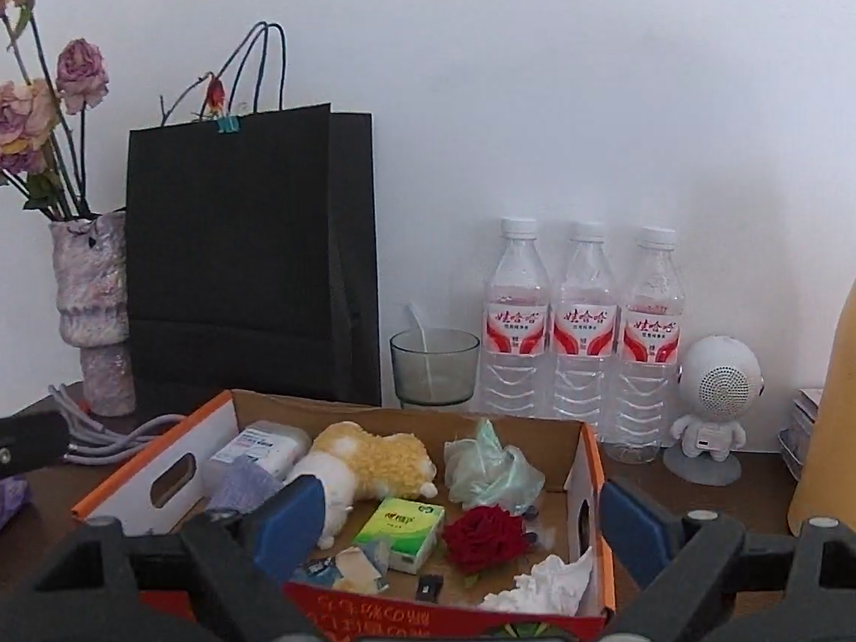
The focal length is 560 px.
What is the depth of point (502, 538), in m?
0.363
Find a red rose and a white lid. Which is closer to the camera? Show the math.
Red rose: pixel (484, 538), depth: about 36.2 cm
White lid: pixel (514, 227), depth: about 48.9 cm
Depths: 36.2 < 48.9
Closer: red rose
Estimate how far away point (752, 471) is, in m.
0.501
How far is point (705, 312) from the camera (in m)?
0.512
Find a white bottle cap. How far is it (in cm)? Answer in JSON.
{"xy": [655, 237], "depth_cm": 47.0}
